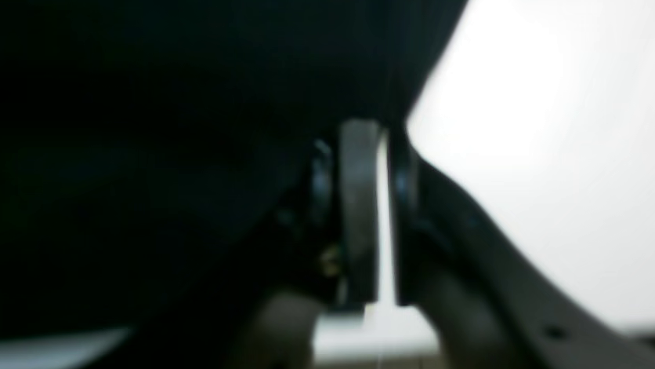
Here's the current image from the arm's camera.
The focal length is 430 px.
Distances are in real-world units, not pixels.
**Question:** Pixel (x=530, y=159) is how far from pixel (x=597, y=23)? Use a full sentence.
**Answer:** The distance of pixel (x=597, y=23) from pixel (x=530, y=159) is about 2.9in.

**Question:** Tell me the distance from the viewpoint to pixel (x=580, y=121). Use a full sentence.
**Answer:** The range from the camera to pixel (x=580, y=121) is 7.7in.

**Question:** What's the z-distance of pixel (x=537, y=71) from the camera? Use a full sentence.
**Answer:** Pixel (x=537, y=71) has a depth from the camera of 7.4in.

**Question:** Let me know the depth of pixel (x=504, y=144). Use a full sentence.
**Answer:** The range from the camera to pixel (x=504, y=144) is 7.5in.

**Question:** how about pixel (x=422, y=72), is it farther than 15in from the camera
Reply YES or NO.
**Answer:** NO

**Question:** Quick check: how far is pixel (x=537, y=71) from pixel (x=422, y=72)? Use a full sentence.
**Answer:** The vector from pixel (x=537, y=71) to pixel (x=422, y=72) has a length of 2.3in.

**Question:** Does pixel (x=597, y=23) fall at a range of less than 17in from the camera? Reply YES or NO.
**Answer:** YES

